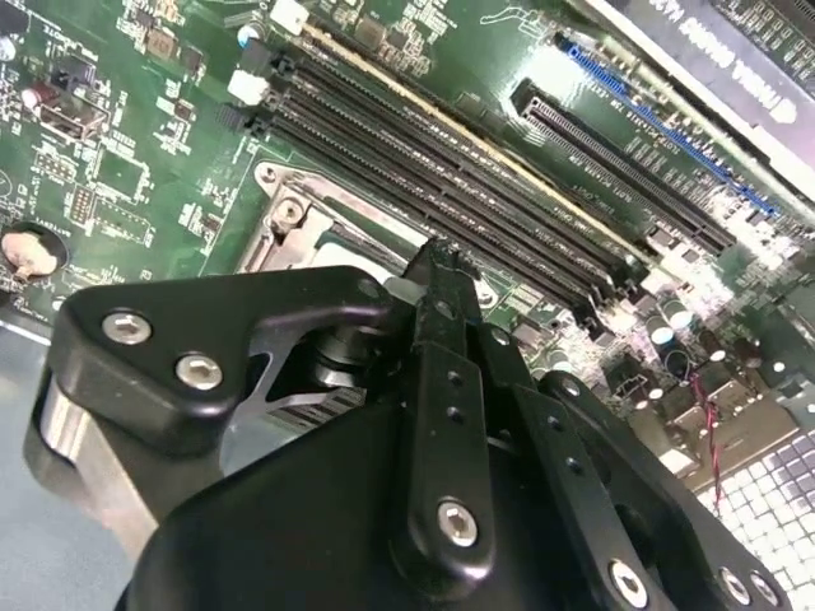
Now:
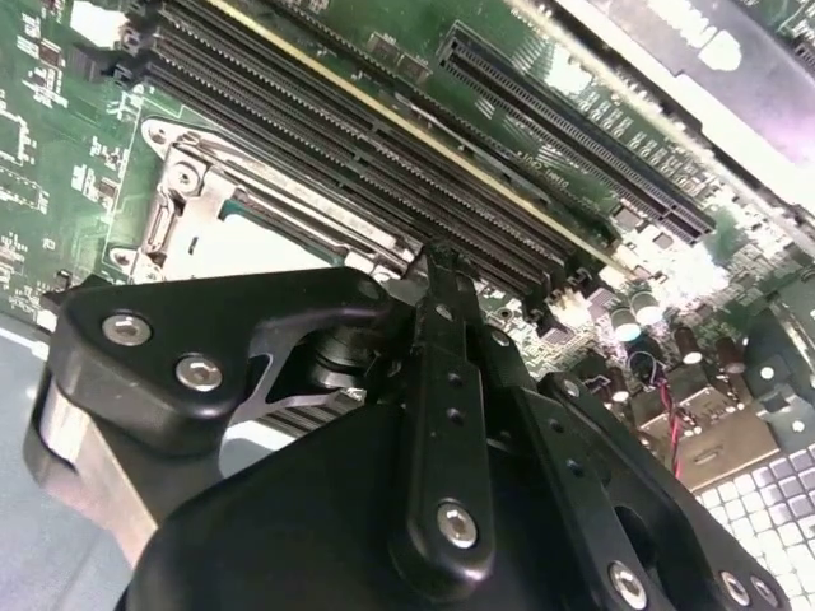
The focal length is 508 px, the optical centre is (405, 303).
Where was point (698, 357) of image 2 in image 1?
[722, 354]
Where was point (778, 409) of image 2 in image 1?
[794, 394]
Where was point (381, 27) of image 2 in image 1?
[469, 88]
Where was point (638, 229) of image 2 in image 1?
[670, 247]
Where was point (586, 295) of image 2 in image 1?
[633, 303]
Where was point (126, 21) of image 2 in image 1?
[268, 84]
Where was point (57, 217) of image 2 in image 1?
[159, 250]
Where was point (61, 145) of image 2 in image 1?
[176, 186]
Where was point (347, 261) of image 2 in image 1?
hidden
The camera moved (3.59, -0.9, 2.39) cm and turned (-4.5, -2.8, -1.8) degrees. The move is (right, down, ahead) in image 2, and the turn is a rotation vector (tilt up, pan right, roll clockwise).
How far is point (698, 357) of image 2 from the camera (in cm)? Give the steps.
Same point in image 1: (722, 354)
Lens distortion: small
Without the rotation = (722, 354) rotated by (4.5, 2.8, 1.8) degrees = (754, 326)
Parallax in x = 754 - 698 = 56 px
Pixels from centre = 754 - 405 = 349 px
Depth = (focal length * move right - pixels from centre * move ahead) / parallax = (508 * 3.59 - 349 * 2.39) / 56 = (1823.72 - 834.11) / 56 = 989.61 / 56 = 17.7 cm
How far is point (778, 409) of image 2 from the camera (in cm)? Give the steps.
Same point in image 1: (794, 394)
Lens distortion: small
Without the rotation = (794, 394) rotated by (4.5, 2.8, 1.8) degrees = (827, 369)
Parallax in x = 827 - 778 = 49 px
Pixels from centre = 827 - 405 = 422 px
Depth = (focal length * move right - pixels from centre * move ahead) / parallax = (508 * 3.59 - 422 * 2.39) / 49 = (1823.72 - 1008.58) / 49 = 815.14 / 49 = 16.6 cm
